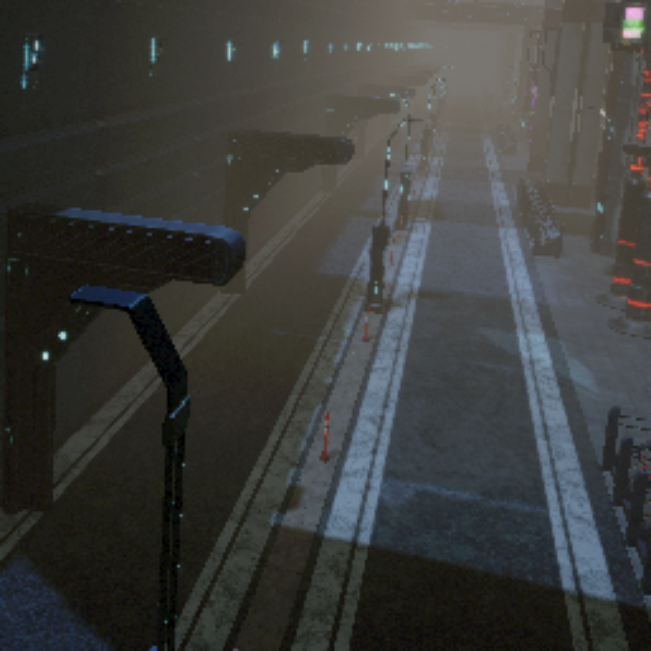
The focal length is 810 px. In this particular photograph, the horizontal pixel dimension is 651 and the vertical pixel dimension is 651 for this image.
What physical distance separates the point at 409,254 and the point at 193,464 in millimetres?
17232

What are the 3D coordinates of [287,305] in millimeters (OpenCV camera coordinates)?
(-1166, -686, 24141)

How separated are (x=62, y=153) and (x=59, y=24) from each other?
7.23 ft

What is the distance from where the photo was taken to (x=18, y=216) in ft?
38.4

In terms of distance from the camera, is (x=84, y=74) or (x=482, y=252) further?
(x=482, y=252)

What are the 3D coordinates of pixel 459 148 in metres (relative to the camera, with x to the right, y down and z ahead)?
(10.12, -13.64, 62.12)

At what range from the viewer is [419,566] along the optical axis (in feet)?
44.5

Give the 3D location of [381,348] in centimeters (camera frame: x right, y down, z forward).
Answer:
(134, 44, 2179)

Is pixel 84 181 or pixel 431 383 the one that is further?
pixel 431 383

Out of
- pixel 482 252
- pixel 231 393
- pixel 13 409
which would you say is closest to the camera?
pixel 13 409

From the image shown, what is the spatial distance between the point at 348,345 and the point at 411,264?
8.62 m

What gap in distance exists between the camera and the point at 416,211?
3850cm

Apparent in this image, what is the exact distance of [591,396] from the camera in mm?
20263

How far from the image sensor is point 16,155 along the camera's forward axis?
11.6 meters

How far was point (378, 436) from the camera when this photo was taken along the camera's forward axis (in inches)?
678

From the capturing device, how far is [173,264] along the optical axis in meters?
11.5

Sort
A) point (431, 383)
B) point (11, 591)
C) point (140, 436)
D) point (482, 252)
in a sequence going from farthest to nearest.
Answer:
point (482, 252)
point (431, 383)
point (140, 436)
point (11, 591)

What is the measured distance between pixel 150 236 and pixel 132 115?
5.90m

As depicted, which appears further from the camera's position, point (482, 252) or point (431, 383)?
point (482, 252)

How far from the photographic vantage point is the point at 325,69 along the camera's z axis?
39436 millimetres

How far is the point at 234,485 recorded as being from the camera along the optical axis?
15.0 m

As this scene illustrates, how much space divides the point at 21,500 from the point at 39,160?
214 inches

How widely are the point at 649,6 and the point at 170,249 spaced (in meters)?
16.1
